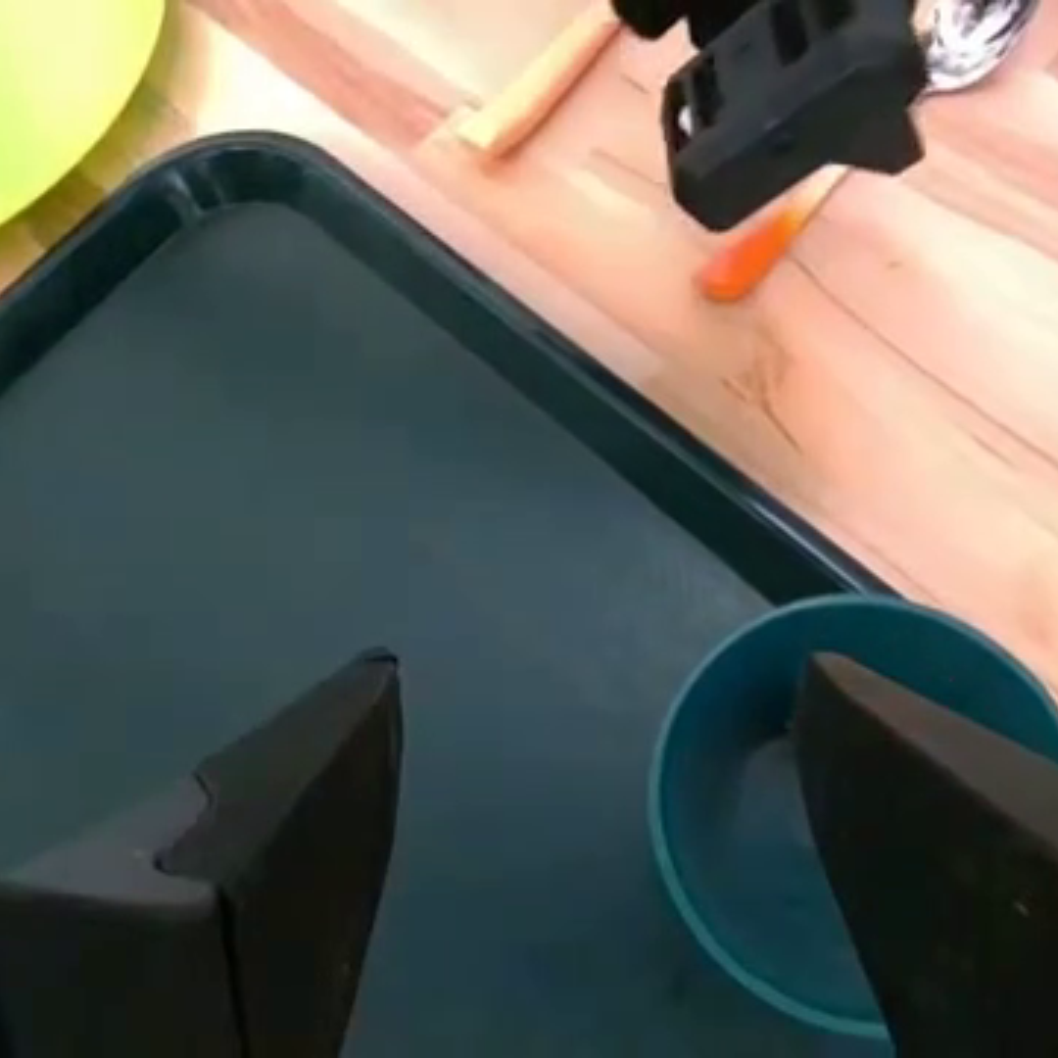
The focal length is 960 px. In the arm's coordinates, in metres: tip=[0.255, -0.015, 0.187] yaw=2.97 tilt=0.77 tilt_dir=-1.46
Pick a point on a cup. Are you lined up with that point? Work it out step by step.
Cup: at (742, 800)
Spot straight below the gripper: (700, 812)
Gap right in the picture: about 0.008 m
Gap up in the picture: about 0.008 m
Picture right, in the arm's axes = (cos(yaw), sin(yaw)) = (cos(2.97), sin(2.97)) = (-0.985, 0.171)
Picture up, in the arm's axes = (-sin(yaw), cos(yaw)) = (-0.171, -0.985)
Move = gap right * picture right + gap up * picture up = 0.008 * (-0.985, 0.171) + 0.008 * (-0.171, -0.985) = (-0.009, -0.007) m
Goal = tip + move = (0.255, -0.015) + (-0.009, -0.007) = (0.246, -0.022) m
Length of the move = sqrt((-0.009)^2 + (-0.007)^2) = 0.011 m
Lined up (within 0.02 m)? 0.011 < 0.02, so yes
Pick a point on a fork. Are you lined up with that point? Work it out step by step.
Fork: at (527, 83)
Spot straight below the gripper: (700, 812)
Gap right in the picture: about -0.058 m
Gap up in the picture: about 0.303 m
Picture right, in the arm's axes = (cos(yaw), sin(yaw)) = (cos(2.97), sin(2.97)) = (-0.985, 0.171)
Picture up, in the arm's axes = (-sin(yaw), cos(yaw)) = (-0.171, -0.985)
Move = gap right * picture right + gap up * picture up = -0.058 * (-0.985, 0.171) + 0.303 * (-0.171, -0.985) = (0.005, -0.308) m
Goal = tip + move = (0.255, -0.015) + (0.005, -0.308) = (0.260, -0.323) m
Length of the move = sqrt(0.005^2 + (-0.308)^2) = 0.308 m
Lined up (within 0.02 m)? 0.308 >= 0.02, so no
